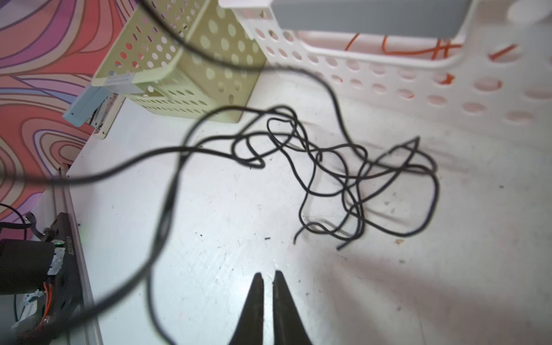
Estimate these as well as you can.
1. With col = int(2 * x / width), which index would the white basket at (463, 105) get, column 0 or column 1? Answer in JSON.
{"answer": "column 1"}
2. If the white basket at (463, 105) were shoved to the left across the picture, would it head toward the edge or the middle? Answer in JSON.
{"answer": "the middle"}
